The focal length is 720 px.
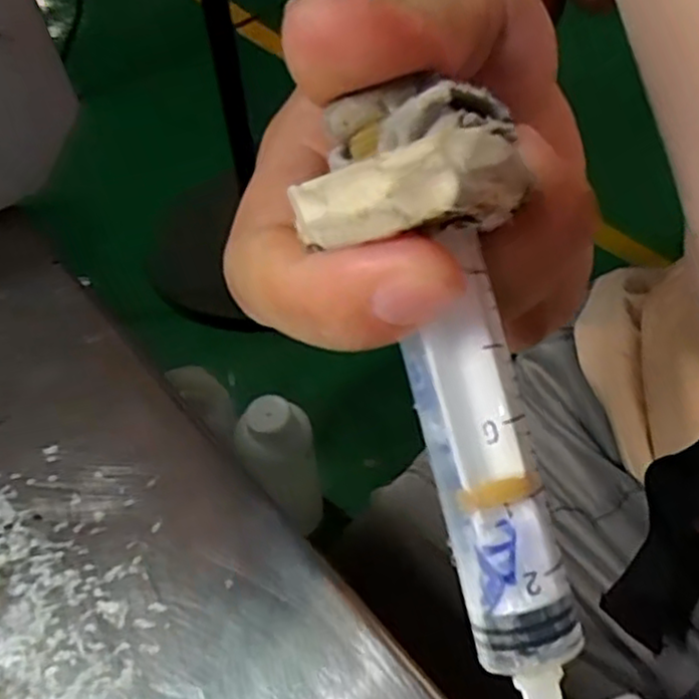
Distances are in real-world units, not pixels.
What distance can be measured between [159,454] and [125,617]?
0.179ft

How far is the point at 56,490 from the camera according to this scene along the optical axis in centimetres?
24.7

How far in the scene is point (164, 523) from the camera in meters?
0.24

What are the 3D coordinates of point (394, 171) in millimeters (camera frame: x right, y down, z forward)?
(6, -23, 93)

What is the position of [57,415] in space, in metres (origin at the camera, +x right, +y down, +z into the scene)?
(-0.104, 0.023, 0.267)

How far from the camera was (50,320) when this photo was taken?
29.6 cm

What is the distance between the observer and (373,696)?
21.0cm

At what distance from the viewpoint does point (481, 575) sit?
4.29 inches

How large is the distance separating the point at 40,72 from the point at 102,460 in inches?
6.62

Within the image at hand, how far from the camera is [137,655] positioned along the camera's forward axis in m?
0.21

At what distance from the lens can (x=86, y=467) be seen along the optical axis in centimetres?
25.2

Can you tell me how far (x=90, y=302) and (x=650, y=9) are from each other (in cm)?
23.2

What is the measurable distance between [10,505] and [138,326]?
39.69 inches

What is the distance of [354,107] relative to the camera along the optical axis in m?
0.11

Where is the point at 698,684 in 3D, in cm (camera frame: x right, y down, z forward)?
(16.6, 15.9, 33.6)

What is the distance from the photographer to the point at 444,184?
0.09 metres

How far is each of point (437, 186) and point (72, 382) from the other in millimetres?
219
